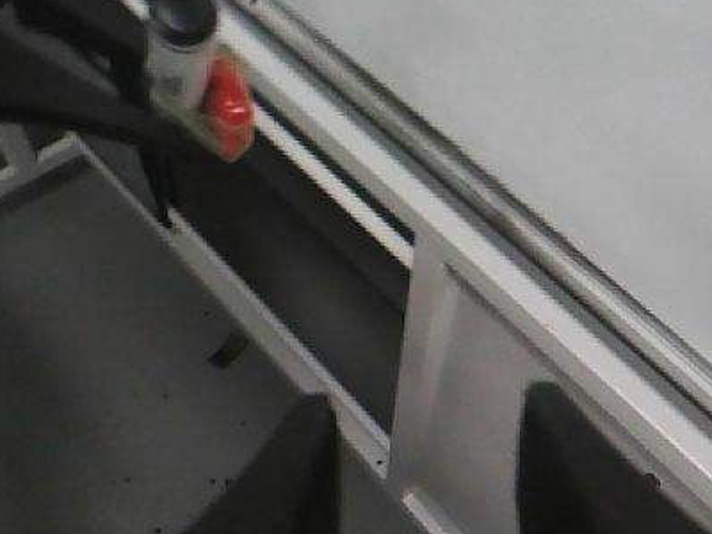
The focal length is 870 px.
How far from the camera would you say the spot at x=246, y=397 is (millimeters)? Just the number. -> 1232
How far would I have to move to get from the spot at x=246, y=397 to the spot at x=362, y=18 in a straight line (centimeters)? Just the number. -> 94.1
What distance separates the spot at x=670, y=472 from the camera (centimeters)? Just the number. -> 36.7
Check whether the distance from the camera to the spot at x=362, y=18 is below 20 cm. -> Nope.
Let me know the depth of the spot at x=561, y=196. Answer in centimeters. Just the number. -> 30.7
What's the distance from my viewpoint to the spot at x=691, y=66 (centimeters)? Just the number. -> 22.6
